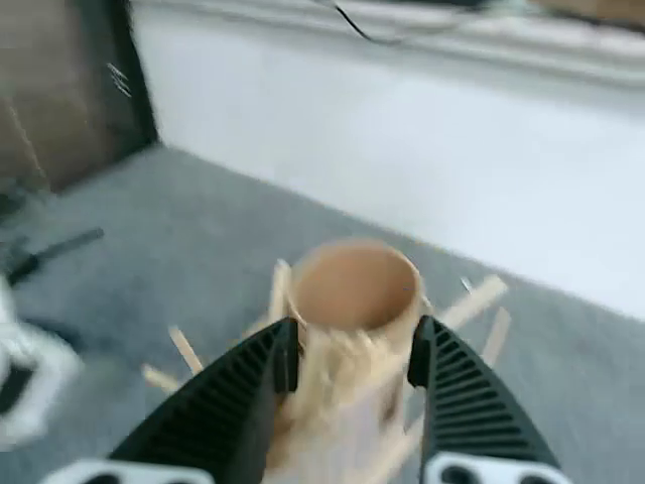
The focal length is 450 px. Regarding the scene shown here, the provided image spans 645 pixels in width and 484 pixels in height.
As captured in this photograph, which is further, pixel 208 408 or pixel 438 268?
pixel 438 268

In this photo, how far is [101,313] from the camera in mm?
474

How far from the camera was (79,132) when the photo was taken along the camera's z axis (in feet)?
2.31

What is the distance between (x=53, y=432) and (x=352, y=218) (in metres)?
0.39

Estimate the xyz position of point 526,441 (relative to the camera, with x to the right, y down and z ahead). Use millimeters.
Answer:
(35, 36, 82)

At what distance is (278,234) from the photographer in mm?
579

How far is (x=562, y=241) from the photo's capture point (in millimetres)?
466

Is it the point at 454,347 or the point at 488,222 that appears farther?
the point at 488,222

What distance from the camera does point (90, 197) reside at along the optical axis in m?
0.65

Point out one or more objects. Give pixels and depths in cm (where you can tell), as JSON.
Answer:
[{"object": "cup", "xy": [352, 287]}, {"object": "pale wall", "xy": [423, 142], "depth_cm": 50.4}]

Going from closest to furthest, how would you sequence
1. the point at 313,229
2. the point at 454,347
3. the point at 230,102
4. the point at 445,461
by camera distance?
the point at 445,461 < the point at 454,347 < the point at 313,229 < the point at 230,102

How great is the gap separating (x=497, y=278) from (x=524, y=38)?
253mm

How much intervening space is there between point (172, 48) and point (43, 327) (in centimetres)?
44.2

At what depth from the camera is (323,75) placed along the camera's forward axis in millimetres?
540

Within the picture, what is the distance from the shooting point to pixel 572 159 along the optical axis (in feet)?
1.37

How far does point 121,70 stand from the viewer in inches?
27.23

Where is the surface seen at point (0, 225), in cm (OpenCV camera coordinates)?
(-43.5, -2.2, 59.4)

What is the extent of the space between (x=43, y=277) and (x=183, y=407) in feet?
1.71
